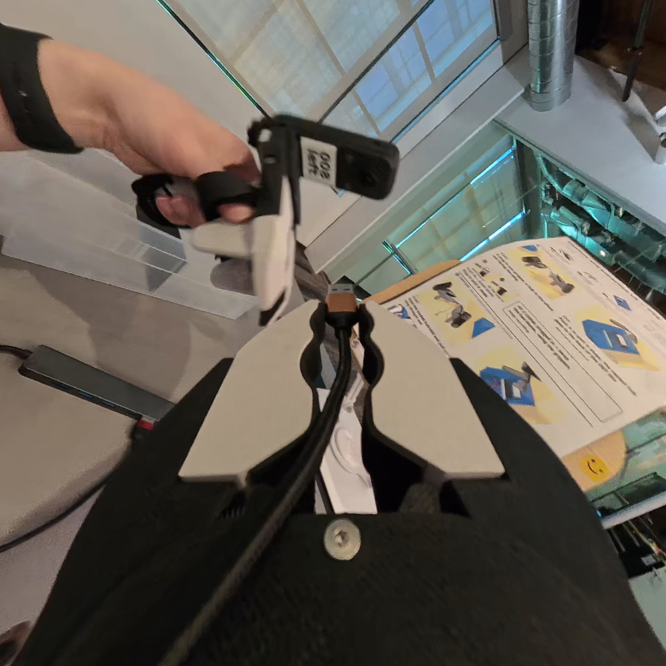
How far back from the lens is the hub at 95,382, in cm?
28.9 cm

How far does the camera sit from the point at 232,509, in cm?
6.4 cm

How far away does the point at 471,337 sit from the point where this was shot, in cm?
42.5 cm

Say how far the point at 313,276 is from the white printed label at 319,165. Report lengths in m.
3.332 m

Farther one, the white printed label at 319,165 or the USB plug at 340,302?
The white printed label

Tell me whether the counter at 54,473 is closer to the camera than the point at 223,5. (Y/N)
Y

